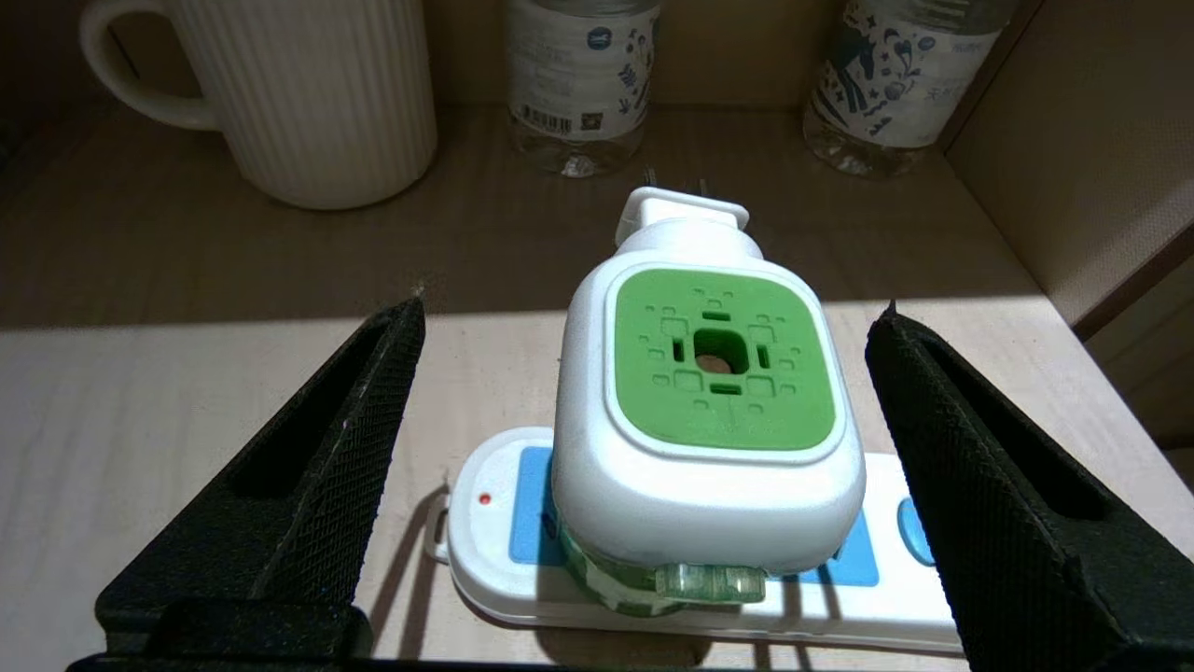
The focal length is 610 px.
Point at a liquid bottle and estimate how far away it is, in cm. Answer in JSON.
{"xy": [578, 40], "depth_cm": 23.8}
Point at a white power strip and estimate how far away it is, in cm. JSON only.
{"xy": [864, 600], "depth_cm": 15.9}
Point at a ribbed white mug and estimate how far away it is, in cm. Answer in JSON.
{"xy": [312, 73], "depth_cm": 22.1}
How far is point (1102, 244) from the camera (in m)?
0.249
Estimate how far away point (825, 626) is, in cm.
16.2
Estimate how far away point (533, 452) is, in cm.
18.0
